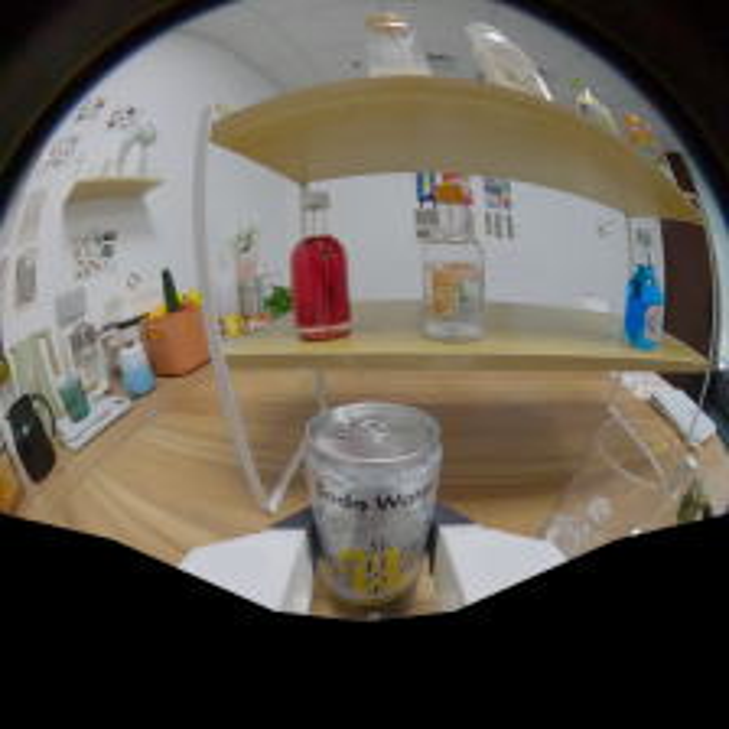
### Find the depth of the cactus at 170,291. Round it.
~50 cm

### Compare the depth of the two-tier wooden shelf at 480,349 and the spot at pixel 304,336. Which is farther?
The spot at pixel 304,336

### So is the wooden worktop at 154,473 further from the camera than 60 cm, would you say?
No

### What's the distance to the spot at pixel 437,245 from the camera position? Round it.
~15 cm

### How far is the spot at pixel 203,356 from where the picture was taken? Round it.
~62 cm

### Distance, the two-tier wooden shelf at 480,349 to the spot at pixel 447,470? Round it.
~18 cm

### Camera distance of the spot at pixel 447,470? Round it.
~28 cm

### Which has the larger depth value, the spot at pixel 278,297 or the spot at pixel 427,128?
The spot at pixel 278,297

